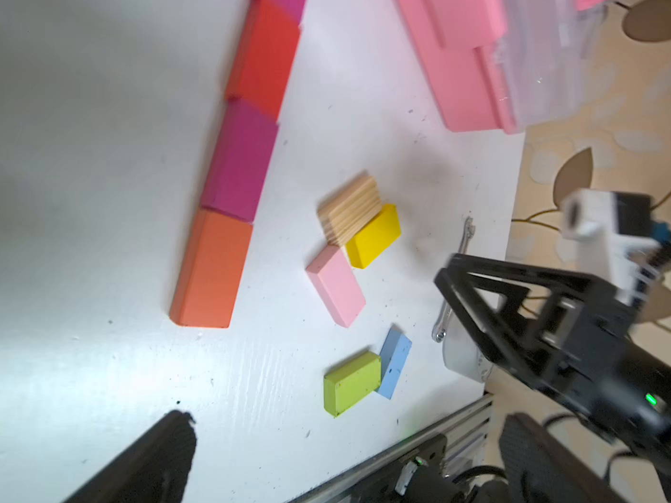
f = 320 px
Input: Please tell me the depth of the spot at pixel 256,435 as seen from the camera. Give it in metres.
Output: 0.232
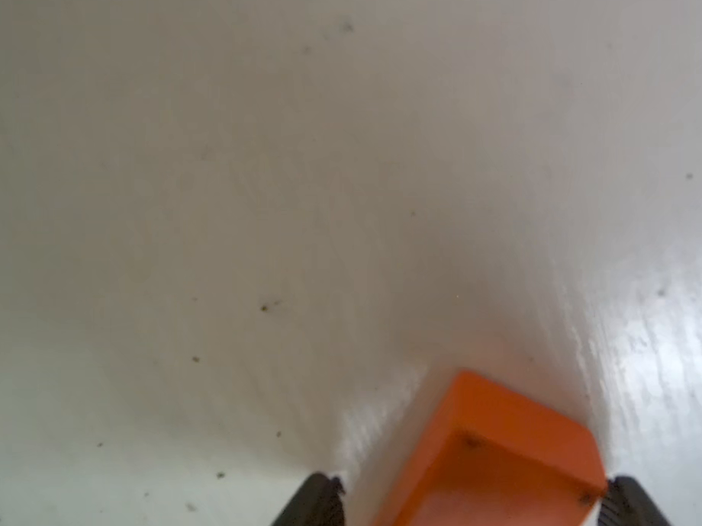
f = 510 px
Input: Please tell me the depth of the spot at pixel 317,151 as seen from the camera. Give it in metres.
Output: 0.088
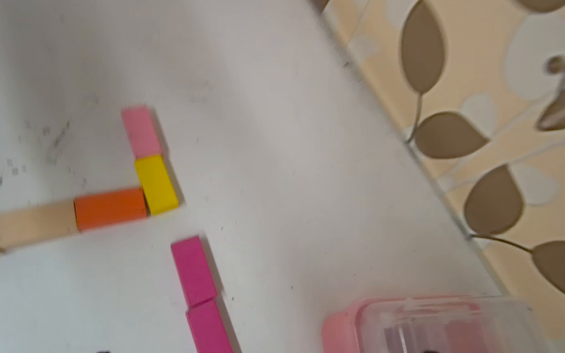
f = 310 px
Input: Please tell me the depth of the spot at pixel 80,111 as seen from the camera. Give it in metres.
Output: 0.341
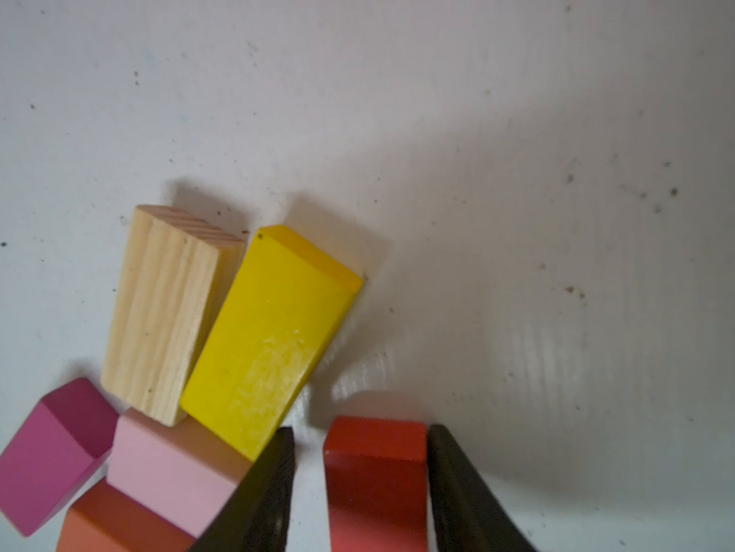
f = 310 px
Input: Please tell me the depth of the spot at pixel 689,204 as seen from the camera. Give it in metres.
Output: 0.079
